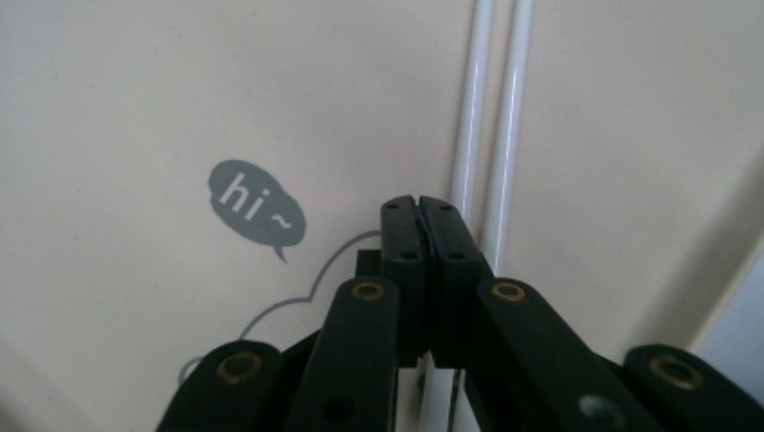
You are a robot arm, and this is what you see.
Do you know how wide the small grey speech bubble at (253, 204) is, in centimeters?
1.8cm

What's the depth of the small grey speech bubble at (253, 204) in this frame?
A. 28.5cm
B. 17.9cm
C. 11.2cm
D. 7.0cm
C

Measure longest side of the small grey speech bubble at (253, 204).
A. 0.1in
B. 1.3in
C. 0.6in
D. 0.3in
B

